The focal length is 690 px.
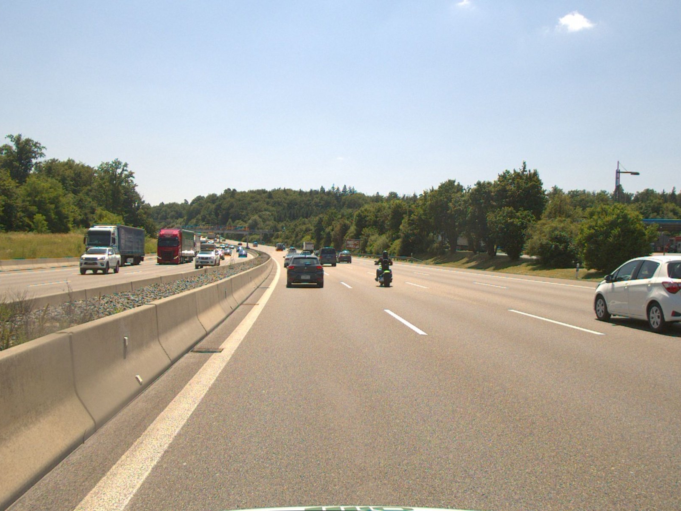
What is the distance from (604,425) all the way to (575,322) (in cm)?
982

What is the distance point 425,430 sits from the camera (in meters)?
6.08

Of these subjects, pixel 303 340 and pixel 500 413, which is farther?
pixel 303 340

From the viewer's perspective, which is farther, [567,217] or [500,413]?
[567,217]

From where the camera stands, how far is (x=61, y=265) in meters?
69.3

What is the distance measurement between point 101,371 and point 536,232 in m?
64.1

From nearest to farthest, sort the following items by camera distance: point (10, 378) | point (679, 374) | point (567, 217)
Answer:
point (10, 378), point (679, 374), point (567, 217)

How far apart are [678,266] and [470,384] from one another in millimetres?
7547

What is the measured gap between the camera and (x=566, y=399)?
292 inches

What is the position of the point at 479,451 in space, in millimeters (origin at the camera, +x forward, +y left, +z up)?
(5470, -1092, -1476)

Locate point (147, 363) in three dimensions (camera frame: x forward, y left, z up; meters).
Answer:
(8.10, 2.30, -1.21)

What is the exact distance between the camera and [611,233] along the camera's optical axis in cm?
5341

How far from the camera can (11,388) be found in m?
4.58

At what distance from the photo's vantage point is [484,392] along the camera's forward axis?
310 inches

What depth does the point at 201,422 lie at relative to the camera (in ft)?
20.7

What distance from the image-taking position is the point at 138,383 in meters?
7.32

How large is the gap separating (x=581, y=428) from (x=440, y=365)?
3.59m

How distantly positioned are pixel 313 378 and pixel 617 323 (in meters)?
9.63

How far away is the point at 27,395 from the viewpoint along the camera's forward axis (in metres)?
4.79

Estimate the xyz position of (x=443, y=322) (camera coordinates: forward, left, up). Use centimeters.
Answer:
(1563, -232, -145)

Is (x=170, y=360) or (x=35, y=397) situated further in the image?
(x=170, y=360)

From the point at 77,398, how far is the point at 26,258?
7012 centimetres

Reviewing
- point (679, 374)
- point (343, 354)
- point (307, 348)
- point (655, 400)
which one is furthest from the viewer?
point (307, 348)
